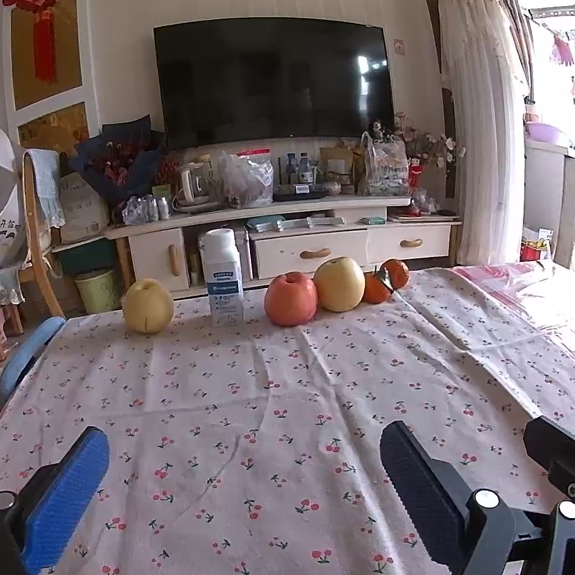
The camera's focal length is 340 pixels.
Operator: Exchanging the pear with the apple, does the pear travel toward the image's left or right side?
Robot: Right.
Operator: Which would survive longer if the image were gradually cropped from the right: the apple or the pear?
Robot: The pear.
